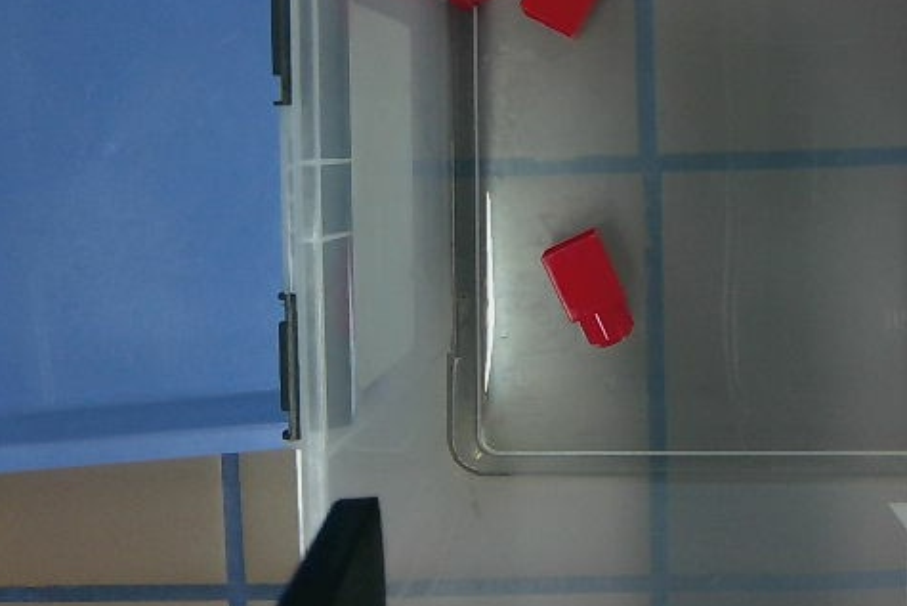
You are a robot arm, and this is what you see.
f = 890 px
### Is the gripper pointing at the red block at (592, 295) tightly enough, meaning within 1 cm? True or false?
false

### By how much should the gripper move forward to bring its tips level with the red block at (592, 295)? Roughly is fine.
That'd be 11 in.

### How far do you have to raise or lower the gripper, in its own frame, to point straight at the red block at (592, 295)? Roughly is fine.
It's 1 in down.

